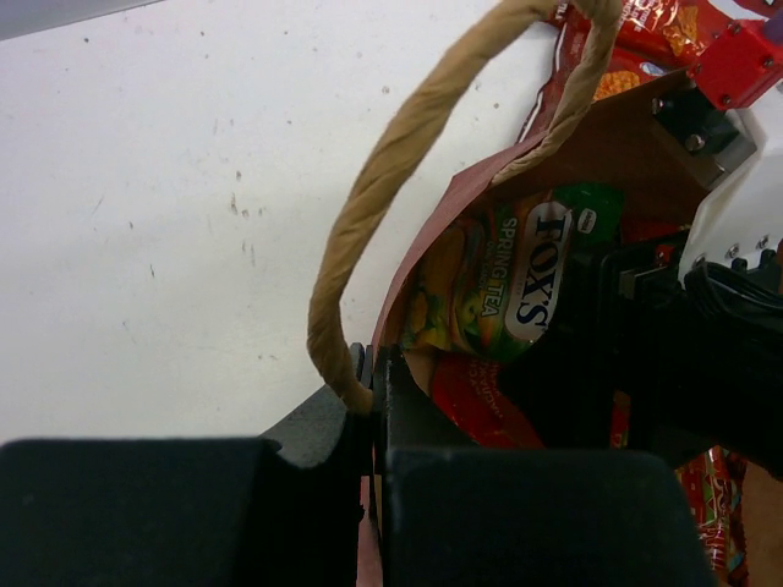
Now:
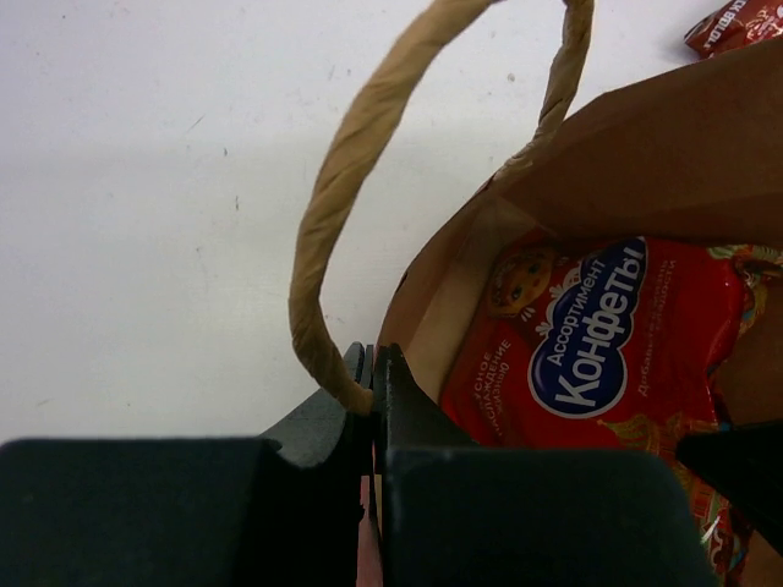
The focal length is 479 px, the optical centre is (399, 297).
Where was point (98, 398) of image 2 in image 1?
hidden
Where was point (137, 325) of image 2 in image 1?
[81, 410]
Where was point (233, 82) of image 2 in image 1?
[124, 158]
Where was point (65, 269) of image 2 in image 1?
out of view
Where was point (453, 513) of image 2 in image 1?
on the gripper
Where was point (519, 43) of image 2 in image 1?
[387, 56]
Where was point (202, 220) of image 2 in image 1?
[122, 295]
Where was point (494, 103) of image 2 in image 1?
[376, 117]
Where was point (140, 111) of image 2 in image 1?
[41, 207]
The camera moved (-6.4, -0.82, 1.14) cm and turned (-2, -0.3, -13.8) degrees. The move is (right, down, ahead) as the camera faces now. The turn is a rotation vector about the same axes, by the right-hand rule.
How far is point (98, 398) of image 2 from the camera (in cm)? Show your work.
In image 1: hidden, so can't triangulate
Estimated depth ≈ 38.2 cm
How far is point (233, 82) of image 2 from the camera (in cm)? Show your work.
In image 1: (124, 158)
Lens distortion: small
Without the rotation = (124, 158) rotated by (2, 0.3, 13.8) degrees = (167, 78)
Disparity in x = 167 - 233 = -66 px
Pixels from centre = 167 - 399 = -232 px
Depth = (focal length · move right - pixels from centre · move ahead) / disparity = (479 · (-6.4) - (-232) · 1.14) / (-66) = (-3065.6 - (-264.48)) / (-66) = -2801.12 / (-66) = 42.4 cm
